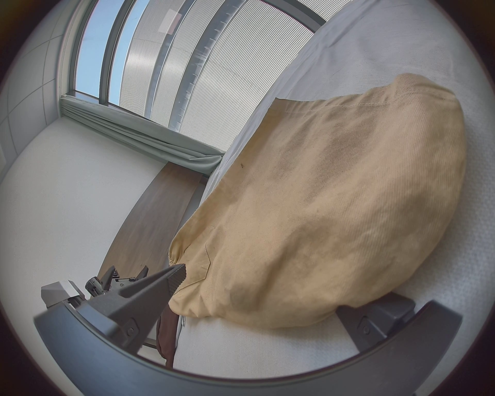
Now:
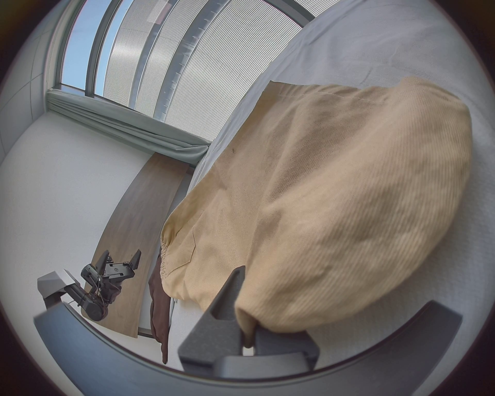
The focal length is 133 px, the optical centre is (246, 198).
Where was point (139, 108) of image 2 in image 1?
[154, 118]
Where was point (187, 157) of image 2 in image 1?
[200, 167]
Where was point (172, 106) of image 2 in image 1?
[185, 116]
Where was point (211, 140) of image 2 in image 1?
[225, 150]
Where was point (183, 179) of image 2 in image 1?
[196, 189]
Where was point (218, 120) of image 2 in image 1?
[232, 130]
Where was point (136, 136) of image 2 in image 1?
[150, 145]
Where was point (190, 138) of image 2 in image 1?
[203, 148]
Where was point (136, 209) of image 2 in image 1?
[147, 219]
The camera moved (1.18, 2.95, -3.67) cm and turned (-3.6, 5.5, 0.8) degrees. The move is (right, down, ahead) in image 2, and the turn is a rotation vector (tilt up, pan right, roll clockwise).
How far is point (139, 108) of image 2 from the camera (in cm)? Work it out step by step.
In image 1: (154, 118)
Lens distortion: too large to triangulate
Estimated depth ≈ 89.7 cm
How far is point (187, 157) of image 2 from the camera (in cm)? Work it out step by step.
In image 1: (200, 167)
Lens distortion: small
With the camera's turn undone = (200, 167) rotated by (3.6, -5.5, -0.8) degrees = (184, 157)
Shift in x = 184 - 187 = -3 px, too small to triangulate
Estimated depth ≈ 115.0 cm
